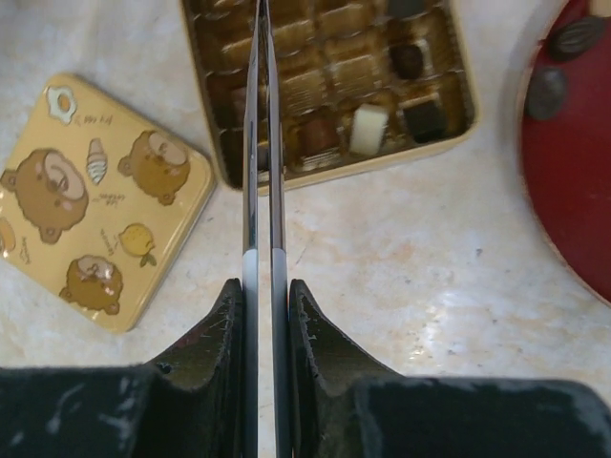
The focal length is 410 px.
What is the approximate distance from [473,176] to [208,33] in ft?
0.747

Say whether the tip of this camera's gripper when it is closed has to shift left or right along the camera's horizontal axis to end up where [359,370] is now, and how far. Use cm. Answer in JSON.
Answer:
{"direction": "right", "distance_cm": 2.2}

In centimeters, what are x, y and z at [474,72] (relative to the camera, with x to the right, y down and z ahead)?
(12.9, -12.1, 32.3)

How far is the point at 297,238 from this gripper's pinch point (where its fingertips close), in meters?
0.199

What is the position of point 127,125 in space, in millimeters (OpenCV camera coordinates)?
(-153, -89, 346)

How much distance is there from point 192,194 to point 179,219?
0.025 meters

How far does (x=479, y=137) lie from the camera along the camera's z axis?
325 mm

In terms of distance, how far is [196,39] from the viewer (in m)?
0.294

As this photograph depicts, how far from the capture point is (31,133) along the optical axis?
359mm

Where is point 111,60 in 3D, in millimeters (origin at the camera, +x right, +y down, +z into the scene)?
(-174, -151, 359)

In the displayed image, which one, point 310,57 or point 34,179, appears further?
point 34,179

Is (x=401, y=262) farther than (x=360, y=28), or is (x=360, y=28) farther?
(x=401, y=262)

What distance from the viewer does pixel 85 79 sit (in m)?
0.363

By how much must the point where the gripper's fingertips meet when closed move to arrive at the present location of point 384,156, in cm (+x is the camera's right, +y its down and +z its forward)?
(6.4, -6.9, 13.0)

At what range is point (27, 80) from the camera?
0.371 meters

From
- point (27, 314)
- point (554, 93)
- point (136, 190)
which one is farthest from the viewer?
point (27, 314)

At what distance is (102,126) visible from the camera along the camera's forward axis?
13.77 inches

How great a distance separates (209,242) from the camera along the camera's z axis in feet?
1.171

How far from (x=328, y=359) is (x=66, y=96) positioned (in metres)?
0.377

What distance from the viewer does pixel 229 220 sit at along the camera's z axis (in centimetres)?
35.3

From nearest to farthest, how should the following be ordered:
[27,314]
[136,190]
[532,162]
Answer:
[532,162]
[136,190]
[27,314]

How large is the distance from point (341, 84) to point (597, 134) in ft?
0.625

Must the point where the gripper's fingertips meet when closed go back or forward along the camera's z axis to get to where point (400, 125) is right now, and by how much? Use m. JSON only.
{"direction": "forward", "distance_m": 0.155}

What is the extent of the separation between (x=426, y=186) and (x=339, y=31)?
0.440 ft

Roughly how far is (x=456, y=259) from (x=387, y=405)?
12.55 inches

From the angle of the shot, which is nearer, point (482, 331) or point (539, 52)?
point (539, 52)

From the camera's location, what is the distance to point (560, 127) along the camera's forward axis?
12.35 inches
